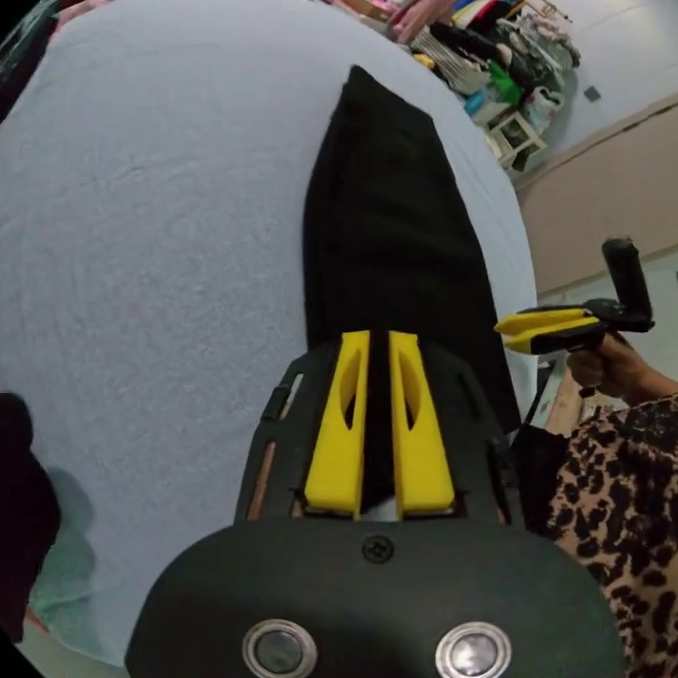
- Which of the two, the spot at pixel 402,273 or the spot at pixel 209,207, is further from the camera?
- The spot at pixel 402,273 lies farther out.
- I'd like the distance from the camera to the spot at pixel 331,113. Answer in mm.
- 301 millimeters.
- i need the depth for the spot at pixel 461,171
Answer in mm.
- About 413 millimeters.
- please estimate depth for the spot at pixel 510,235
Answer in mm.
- Close to 450 millimeters.
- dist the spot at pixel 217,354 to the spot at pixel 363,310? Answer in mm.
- Roughly 133 millimeters in a straight line.
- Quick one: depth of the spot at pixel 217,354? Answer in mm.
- Close to 192 millimeters.
